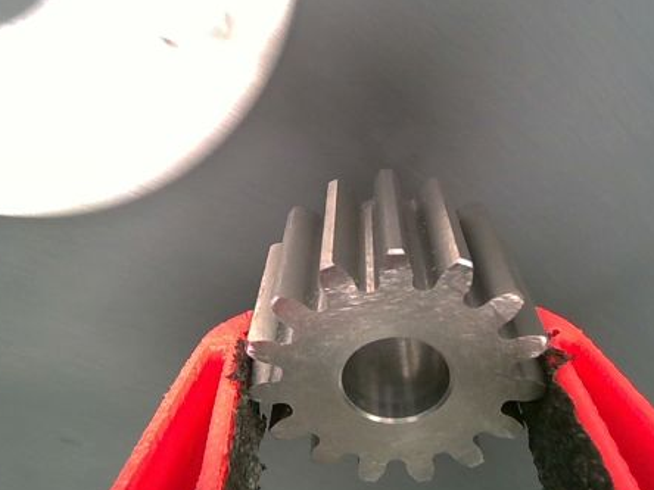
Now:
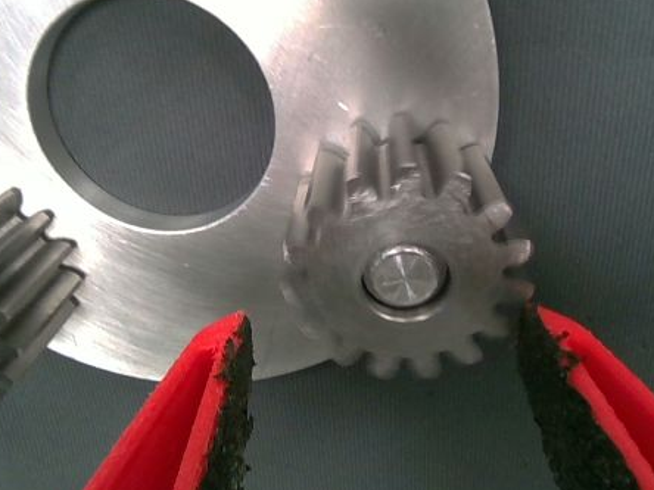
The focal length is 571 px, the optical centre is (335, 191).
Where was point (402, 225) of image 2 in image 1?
moved
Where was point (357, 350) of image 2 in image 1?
moved
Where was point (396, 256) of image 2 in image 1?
moved
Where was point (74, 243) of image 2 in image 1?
out of view
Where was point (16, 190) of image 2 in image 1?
out of view
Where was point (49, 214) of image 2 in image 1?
out of view
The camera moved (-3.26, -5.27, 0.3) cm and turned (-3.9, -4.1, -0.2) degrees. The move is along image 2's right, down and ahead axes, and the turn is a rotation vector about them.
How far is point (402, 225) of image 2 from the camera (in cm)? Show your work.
In image 1: it moved, so can't triangulate
Estimated depth ≈ 8.8 cm
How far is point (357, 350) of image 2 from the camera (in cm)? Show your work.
In image 1: it moved, so can't triangulate
Estimated depth ≈ 9.8 cm
